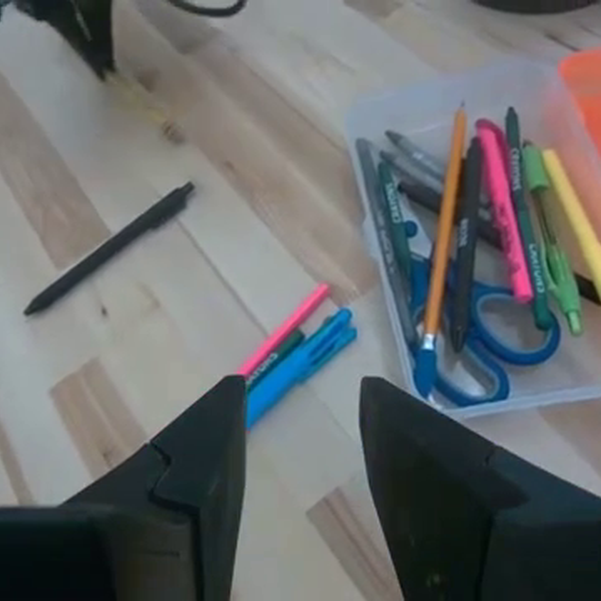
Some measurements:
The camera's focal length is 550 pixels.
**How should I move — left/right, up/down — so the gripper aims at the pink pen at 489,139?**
140 millimetres right and 33 millimetres up

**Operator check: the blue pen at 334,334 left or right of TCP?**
right

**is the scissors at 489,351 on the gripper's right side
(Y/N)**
Y

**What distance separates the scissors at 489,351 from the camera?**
roughly 293 millimetres

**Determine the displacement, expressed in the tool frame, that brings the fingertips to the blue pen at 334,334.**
37 millimetres right, 72 millimetres down and 193 millimetres forward

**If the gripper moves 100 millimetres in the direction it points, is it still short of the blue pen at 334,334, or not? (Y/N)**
Y

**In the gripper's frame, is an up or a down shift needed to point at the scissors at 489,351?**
down

